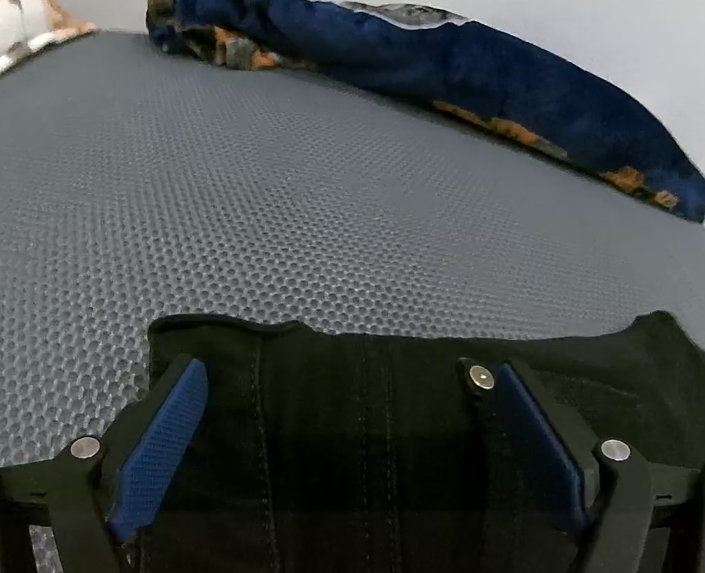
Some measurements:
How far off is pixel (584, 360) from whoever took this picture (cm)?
18.4 cm
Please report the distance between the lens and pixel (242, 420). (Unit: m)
0.116 m
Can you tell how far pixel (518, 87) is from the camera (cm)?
40.2 cm
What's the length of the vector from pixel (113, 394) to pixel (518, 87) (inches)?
18.1 in
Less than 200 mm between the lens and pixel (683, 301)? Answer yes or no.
No
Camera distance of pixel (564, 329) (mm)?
249 mm
